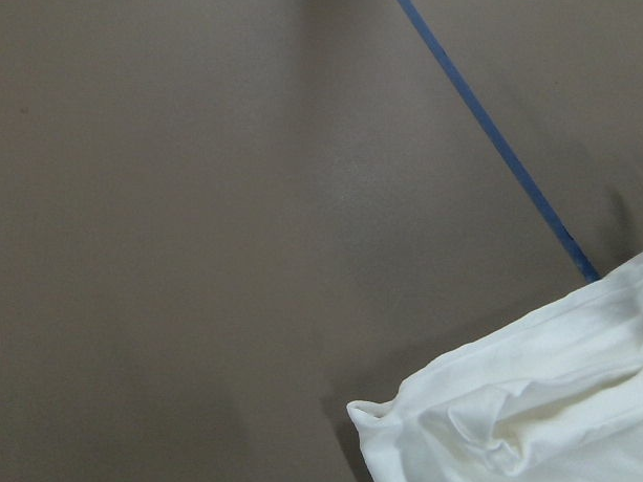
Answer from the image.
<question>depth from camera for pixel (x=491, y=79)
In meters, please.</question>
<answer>Around 0.358 meters.</answer>
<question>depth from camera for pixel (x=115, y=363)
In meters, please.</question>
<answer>Around 0.247 meters.</answer>
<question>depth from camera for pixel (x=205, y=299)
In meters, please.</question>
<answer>Around 0.266 meters.</answer>
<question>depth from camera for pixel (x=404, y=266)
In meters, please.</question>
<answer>Around 0.290 meters.</answer>
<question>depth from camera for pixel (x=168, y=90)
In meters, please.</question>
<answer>Around 0.315 meters.</answer>
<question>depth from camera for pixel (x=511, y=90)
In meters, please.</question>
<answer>Around 0.356 meters.</answer>
